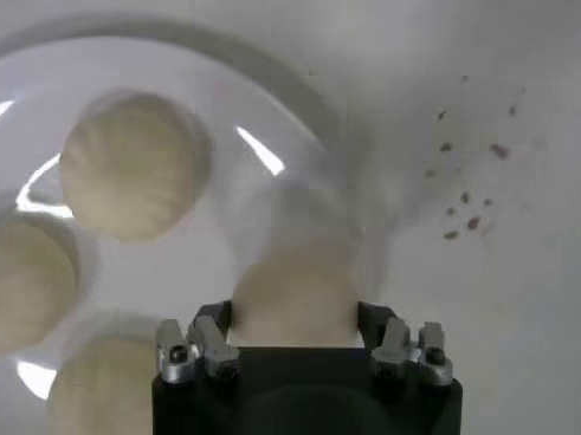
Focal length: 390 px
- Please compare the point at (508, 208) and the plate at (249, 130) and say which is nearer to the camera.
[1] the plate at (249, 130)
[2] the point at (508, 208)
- 1
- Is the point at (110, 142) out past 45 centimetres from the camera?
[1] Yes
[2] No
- 2
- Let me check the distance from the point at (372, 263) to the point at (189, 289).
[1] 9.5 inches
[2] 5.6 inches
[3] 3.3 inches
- 2
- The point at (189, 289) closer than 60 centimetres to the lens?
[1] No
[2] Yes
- 2
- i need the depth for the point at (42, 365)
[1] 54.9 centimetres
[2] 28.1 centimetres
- 2
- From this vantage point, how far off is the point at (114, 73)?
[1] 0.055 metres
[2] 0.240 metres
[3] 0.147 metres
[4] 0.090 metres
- 2
